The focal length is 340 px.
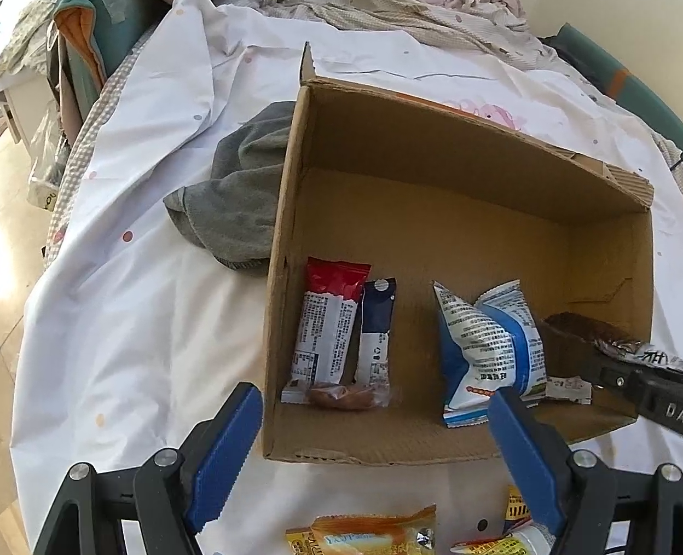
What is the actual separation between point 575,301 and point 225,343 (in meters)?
0.314

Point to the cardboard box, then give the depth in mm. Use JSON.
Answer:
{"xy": [427, 206], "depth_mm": 257}

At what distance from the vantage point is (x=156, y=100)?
1.026 feet

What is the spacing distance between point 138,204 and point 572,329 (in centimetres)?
40.4

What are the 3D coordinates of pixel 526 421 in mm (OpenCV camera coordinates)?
(53, 41, 80)

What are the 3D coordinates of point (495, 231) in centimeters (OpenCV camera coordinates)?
(13.1, -4.1, 26.5)

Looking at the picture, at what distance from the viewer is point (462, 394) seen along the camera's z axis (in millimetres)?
192

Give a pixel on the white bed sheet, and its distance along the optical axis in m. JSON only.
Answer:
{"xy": [126, 305], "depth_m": 0.232}

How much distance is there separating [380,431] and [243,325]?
4.96 inches

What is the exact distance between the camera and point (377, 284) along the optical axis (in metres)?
0.237

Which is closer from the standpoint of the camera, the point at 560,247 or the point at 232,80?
the point at 560,247

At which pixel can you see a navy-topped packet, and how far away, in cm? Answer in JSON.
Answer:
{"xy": [375, 332], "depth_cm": 22.8}

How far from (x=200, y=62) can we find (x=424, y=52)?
1.587 feet

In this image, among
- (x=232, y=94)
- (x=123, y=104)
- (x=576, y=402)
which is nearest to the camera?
(x=576, y=402)

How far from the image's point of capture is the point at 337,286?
9.02 inches

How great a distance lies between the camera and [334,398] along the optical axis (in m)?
0.214

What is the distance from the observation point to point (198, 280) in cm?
25.4

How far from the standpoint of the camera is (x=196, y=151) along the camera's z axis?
330 mm

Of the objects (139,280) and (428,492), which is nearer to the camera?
(428,492)

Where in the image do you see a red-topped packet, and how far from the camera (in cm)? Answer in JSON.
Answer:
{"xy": [326, 327], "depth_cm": 22.3}

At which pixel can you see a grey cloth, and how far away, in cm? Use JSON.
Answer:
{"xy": [236, 195], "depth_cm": 26.8}

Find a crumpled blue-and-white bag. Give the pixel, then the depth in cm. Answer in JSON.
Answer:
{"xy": [487, 348], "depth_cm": 19.3}

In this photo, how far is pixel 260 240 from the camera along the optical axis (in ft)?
0.820
